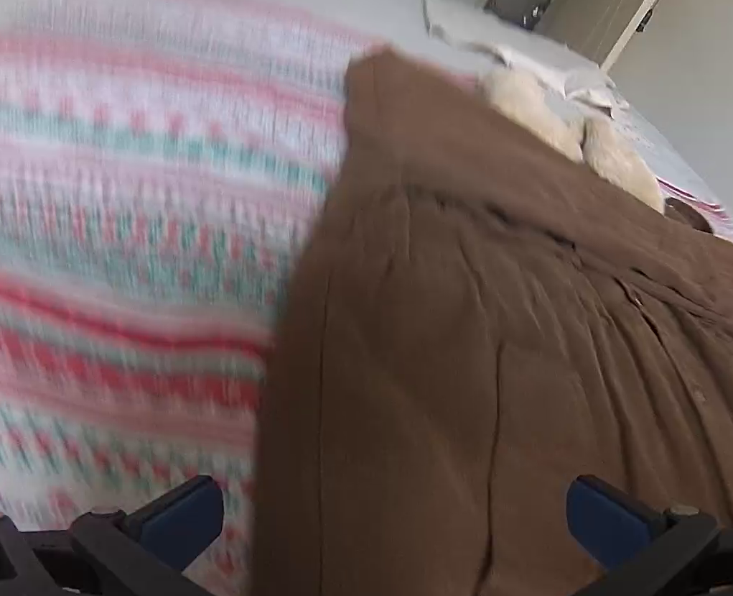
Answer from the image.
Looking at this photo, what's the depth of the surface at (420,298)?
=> 268 mm.
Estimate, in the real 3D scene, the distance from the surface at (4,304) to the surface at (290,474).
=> 145 mm.
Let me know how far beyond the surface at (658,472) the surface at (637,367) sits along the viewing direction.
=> 64 mm.
